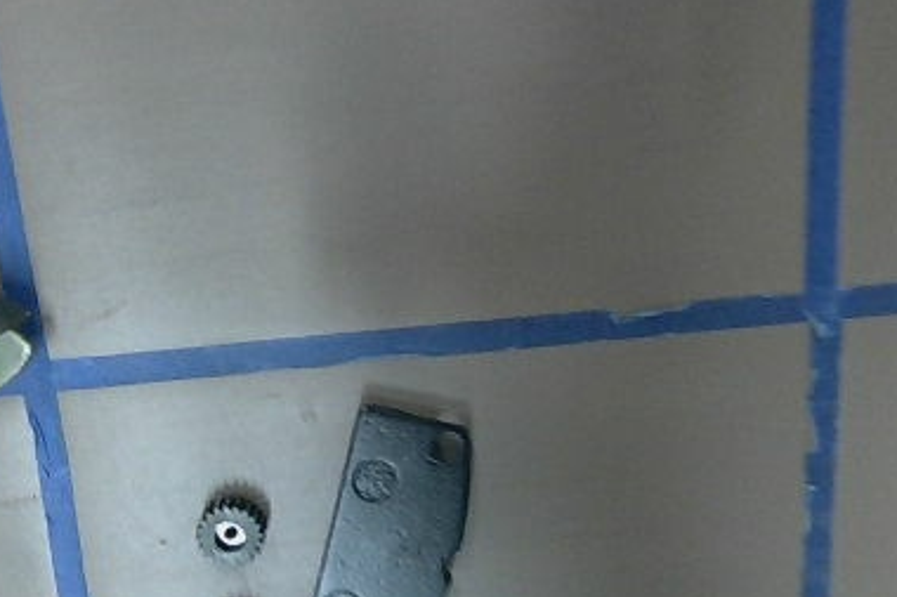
How much is the width of the small dark toothed bearing gear at pixel (x=234, y=522)? Measure in mm. 20
How much distance separates the camera from the small dark toothed bearing gear at pixel (x=234, y=522)? Measure in mm. 344
